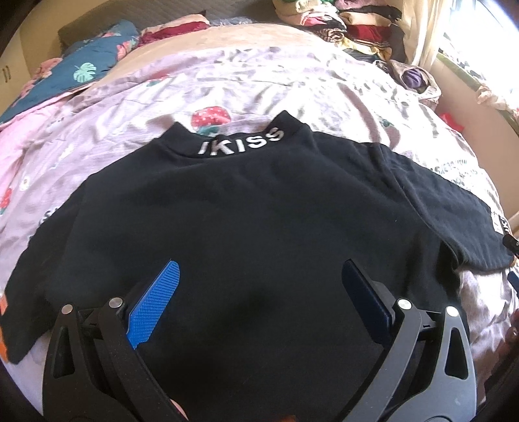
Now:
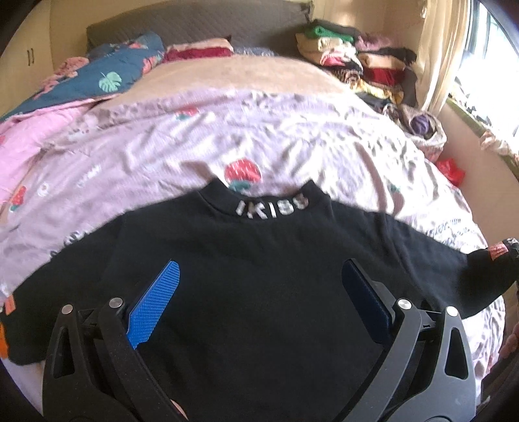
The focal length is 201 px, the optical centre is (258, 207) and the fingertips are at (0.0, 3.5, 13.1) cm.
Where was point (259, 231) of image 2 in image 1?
[226, 170]
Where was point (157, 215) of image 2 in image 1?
[117, 172]
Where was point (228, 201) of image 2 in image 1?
[191, 144]
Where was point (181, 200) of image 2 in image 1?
[140, 151]
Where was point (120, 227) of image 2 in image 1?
[84, 192]
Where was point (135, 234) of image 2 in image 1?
[95, 195]
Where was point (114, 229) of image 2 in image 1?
[78, 196]
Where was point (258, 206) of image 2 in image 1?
[222, 143]
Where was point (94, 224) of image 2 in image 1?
[64, 198]
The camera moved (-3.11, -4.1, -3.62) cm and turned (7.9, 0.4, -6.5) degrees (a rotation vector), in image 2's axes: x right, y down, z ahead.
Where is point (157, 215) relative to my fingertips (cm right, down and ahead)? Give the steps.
Same point in image 1: (117, 172)
Lens distortion: too large to triangulate
Depth ≈ 21.7 cm
Right of the camera ≈ -12.1 cm
Down from the camera ≈ 1.0 cm
Offset = (right, down, depth) - fingertips = (-12.1, 1.0, 21.7) - (0.0, 3.5, 13.1) = (-12.1, -2.5, 8.6) cm
Between the fingers? no
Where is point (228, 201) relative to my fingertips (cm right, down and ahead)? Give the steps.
Same point in image 1: (191, 144)
Lens distortion: too large to triangulate
Depth ≈ 24.0 cm
Right of the camera = (x - centre x) · depth / focal length = (228 - 258) · 24.0 / 201 = -3.6 cm
Down from the camera = (y - centre y) · depth / focal length = (201 - 207) · 24.0 / 201 = -0.7 cm
Offset = (right, down, depth) - fingertips = (-3.6, -0.7, 24.0) - (0.0, 3.5, 13.1) = (-3.6, -4.2, 10.9) cm
Between the fingers? no
